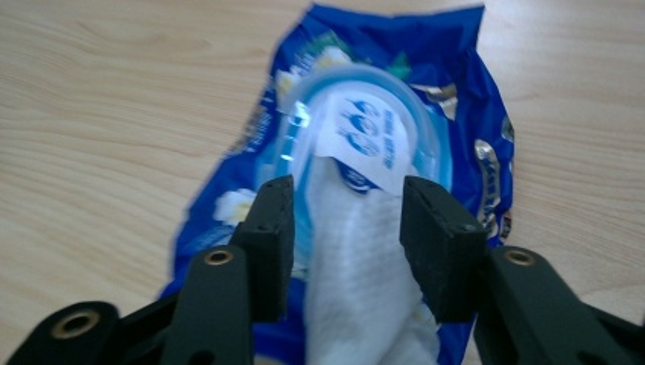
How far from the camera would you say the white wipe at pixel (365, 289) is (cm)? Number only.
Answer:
9.7
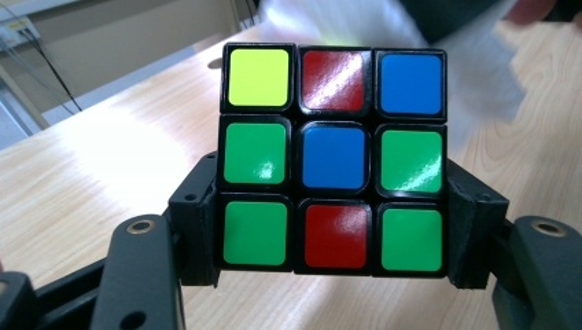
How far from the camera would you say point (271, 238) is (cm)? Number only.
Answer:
8.0
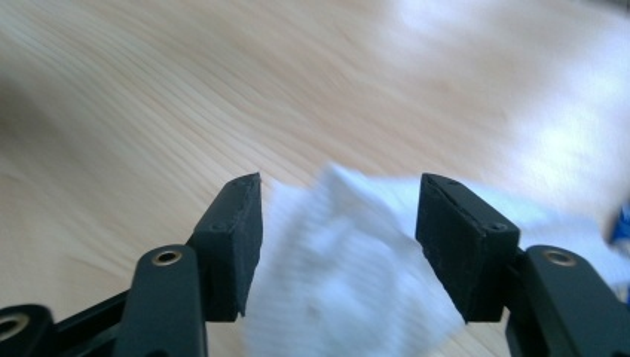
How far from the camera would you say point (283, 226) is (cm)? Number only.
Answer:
13.9
